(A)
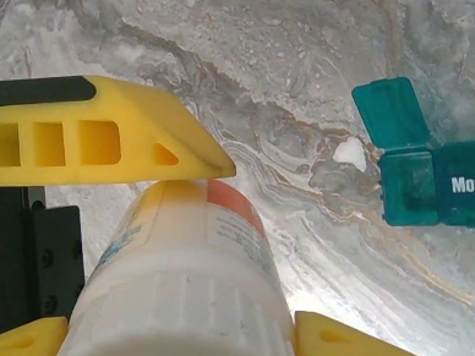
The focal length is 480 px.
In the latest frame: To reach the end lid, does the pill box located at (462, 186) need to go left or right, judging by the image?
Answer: left
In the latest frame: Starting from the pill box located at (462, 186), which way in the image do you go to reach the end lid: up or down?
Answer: up
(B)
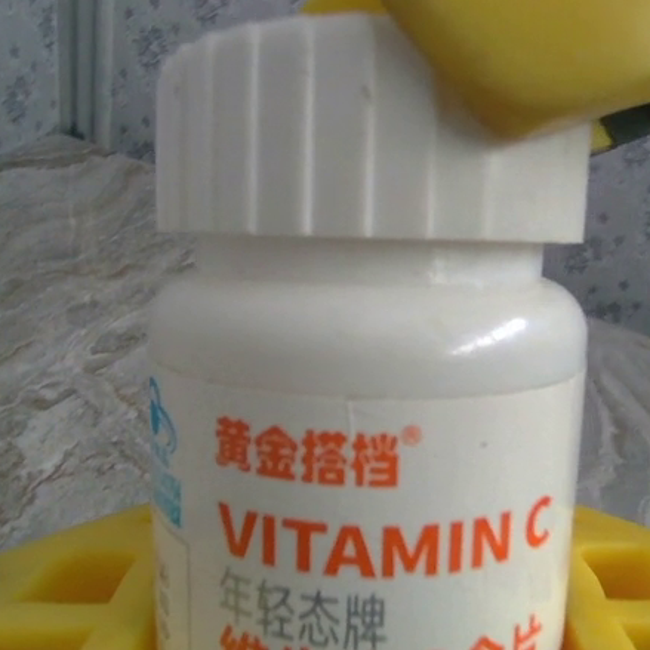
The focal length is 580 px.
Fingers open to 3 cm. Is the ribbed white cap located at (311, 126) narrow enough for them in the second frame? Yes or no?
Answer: yes
